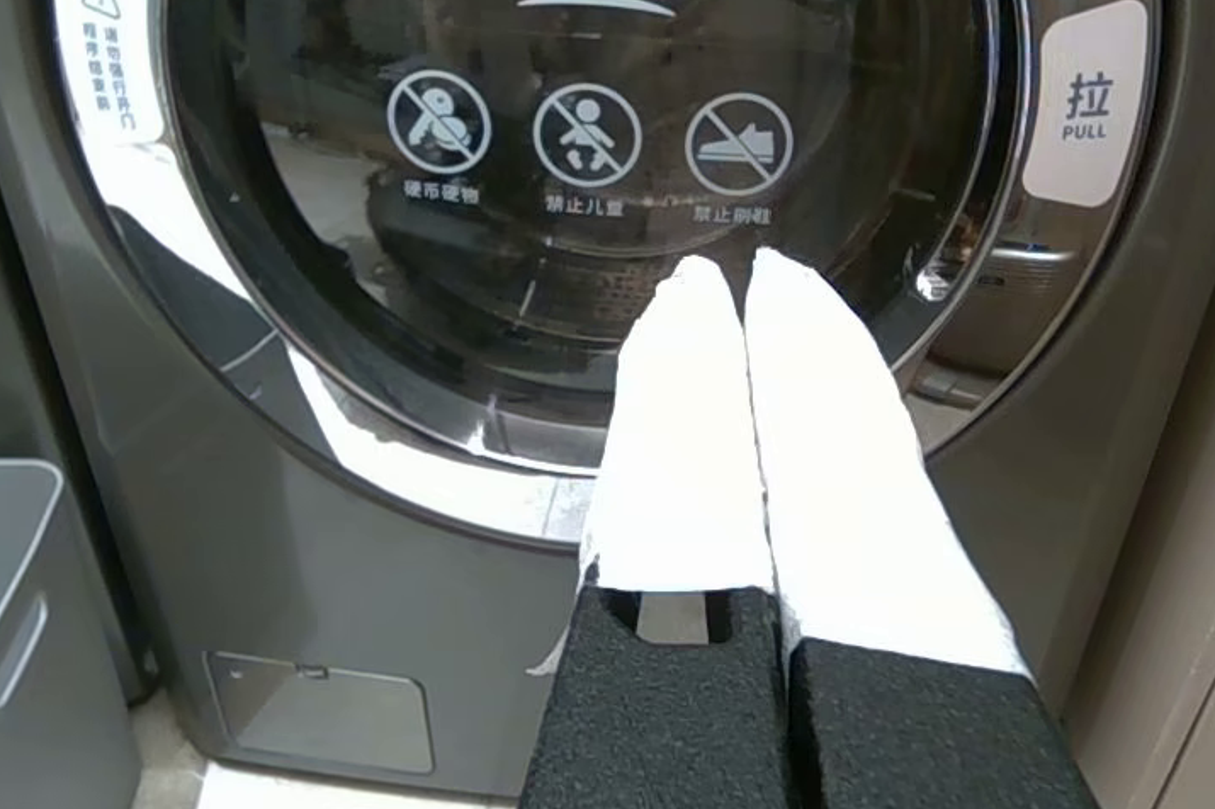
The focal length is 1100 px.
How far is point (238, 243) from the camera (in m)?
0.587
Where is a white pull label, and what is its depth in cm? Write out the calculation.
Location: (1093, 63)
Edge pixels: (1073, 205), (1101, 6)
Span in the image = √((1101 − 1073)² + (205 − 6)²) = 201 px
True span ≈ 9.4 cm
Distance = focal length × true span / span in the image = 1100 × 9.4 / 201 = 51.4 cm
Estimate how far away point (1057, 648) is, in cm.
74.3
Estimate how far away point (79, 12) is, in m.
0.531
